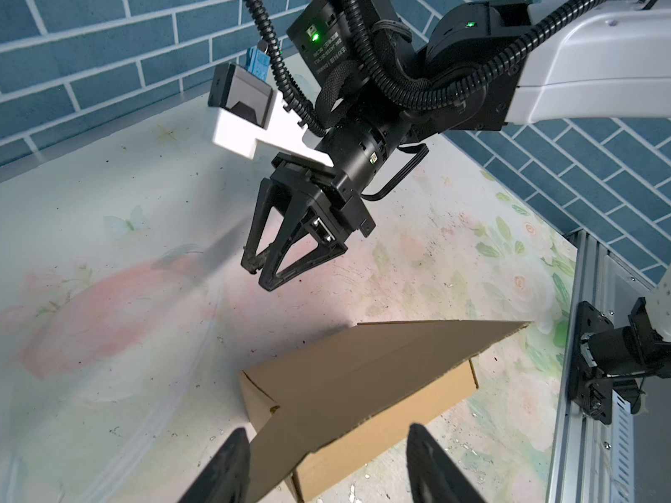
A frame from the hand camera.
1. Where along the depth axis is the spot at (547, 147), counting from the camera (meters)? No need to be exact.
0.62 m
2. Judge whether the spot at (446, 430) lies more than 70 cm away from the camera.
no
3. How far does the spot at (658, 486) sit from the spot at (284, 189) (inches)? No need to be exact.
26 in
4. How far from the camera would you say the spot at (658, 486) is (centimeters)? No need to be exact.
41 cm
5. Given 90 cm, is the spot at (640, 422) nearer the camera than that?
yes
